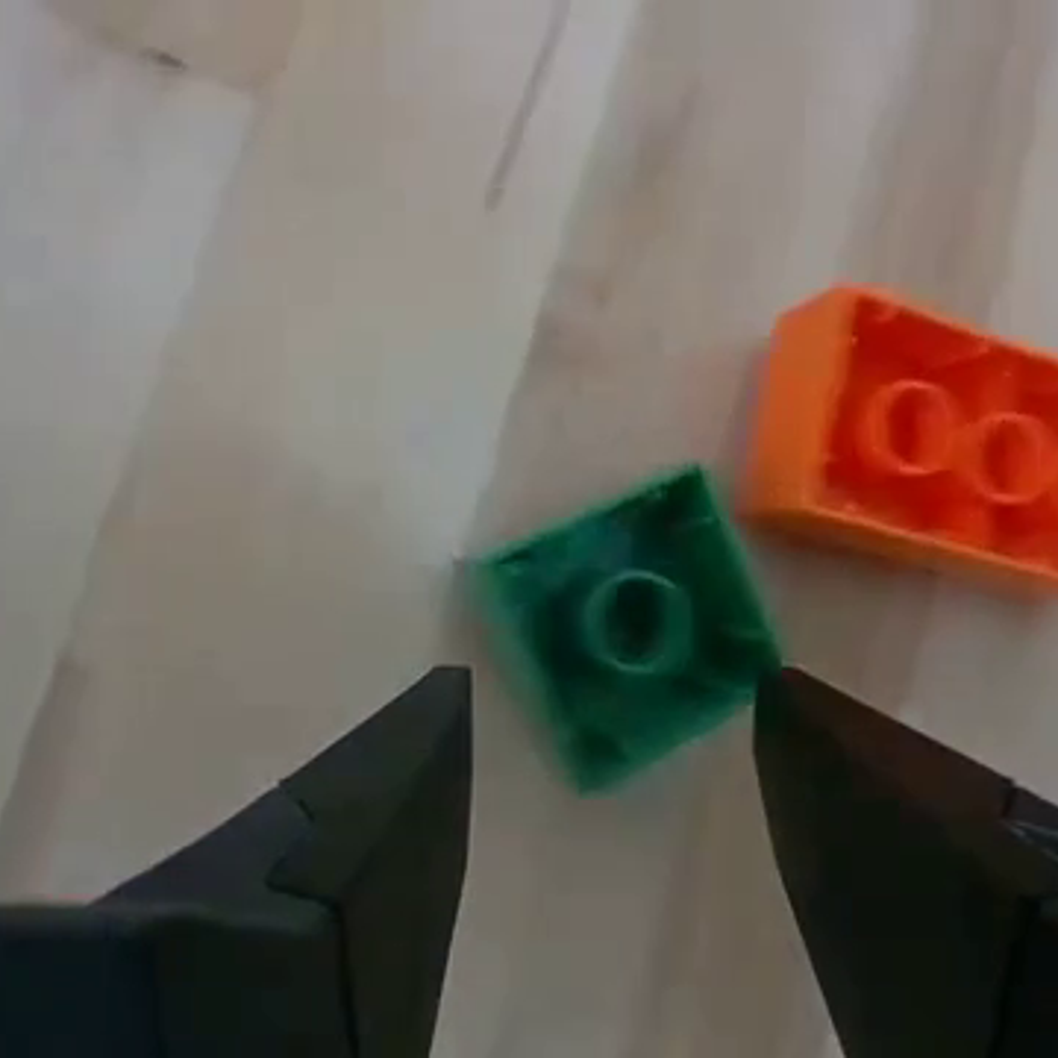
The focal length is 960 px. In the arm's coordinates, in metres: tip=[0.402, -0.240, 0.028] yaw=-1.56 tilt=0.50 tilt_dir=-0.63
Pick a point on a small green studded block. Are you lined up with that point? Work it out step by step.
Small green studded block: pixel (630, 621)
Going straight down, the gripper lands at: (585, 693)
Offset right in the image: about 0.005 m
Offset up in the image: about 0.009 m
Image right, in the arm's axes = (cos(yaw), sin(yaw)) = (cos(-1.56), sin(-1.56)) = (0.011, -1.000)
Image up, in the arm's axes = (-sin(yaw), cos(yaw)) = (1.000, 0.011)
Move = offset right * image right + offset up * image up = 0.005 * (0.011, -1.000) + 0.009 * (1.000, 0.011) = (0.009, -0.005) m
Target = tip + move = (0.402, -0.240) + (0.009, -0.005) = (0.411, -0.245) m
Distance to move = sqrt(0.009^2 + (-0.005)^2) = 0.010 m
Lined up (within 0.02 m)? 0.010 < 0.02, so yes
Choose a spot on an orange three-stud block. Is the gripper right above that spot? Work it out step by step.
Orange three-stud block: pixel (980, 451)
Going straight down, the gripper lands at: (585, 693)
Offset right in the image: about 0.058 m
Offset up in the image: about 0.032 m
Image right, in the arm's axes = (cos(yaw), sin(yaw)) = (cos(-1.56), sin(-1.56)) = (0.011, -1.000)
Image up, in the arm's axes = (-sin(yaw), cos(yaw)) = (1.000, 0.011)
Move = offset right * image right + offset up * image up = 0.058 * (0.011, -1.000) + 0.032 * (1.000, 0.011) = (0.033, -0.058) m
Target = tip + move = (0.402, -0.240) + (0.033, -0.058) = (0.435, -0.298) m
Distance to move = sqrt(0.033^2 + (-0.058)^2) = 0.067 m
Lined up (within 0.02 m)? 0.067 >= 0.02, so no
